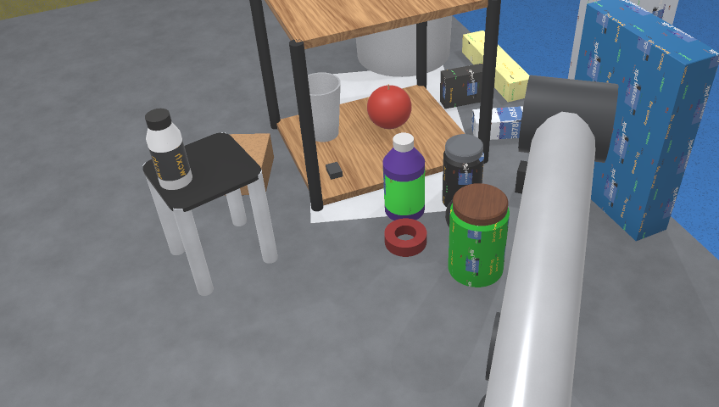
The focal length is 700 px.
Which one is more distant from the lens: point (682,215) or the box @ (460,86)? Point (682,215).
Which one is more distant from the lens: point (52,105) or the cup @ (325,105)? Point (52,105).
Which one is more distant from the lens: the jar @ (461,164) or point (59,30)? Point (59,30).
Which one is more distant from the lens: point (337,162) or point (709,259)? Point (337,162).
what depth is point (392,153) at Approx. 1028 mm.
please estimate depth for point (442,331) Approx. 923 mm.
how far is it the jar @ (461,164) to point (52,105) Approx. 859 mm.
